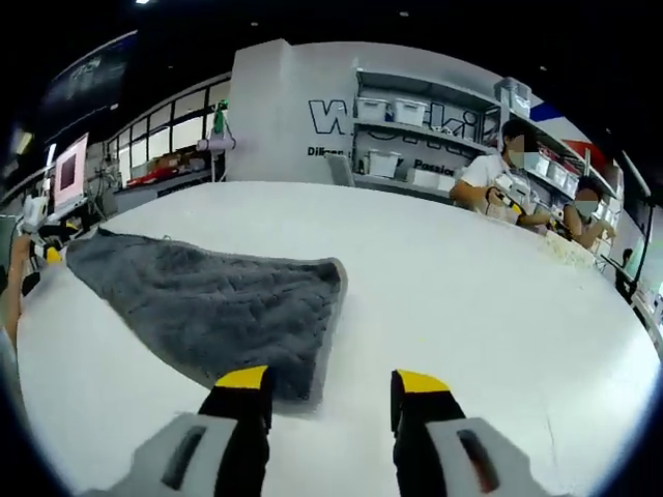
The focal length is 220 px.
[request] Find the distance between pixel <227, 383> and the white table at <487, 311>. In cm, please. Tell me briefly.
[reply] Straight-line distance, pixel <227, 383> to the white table at <487, 311>: 28.2 cm.
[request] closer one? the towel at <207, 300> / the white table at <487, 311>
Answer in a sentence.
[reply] In this photo, of the towel at <207, 300> and the white table at <487, 311>, the one closer to the camera is the towel.
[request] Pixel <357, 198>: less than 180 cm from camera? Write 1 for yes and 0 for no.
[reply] 1
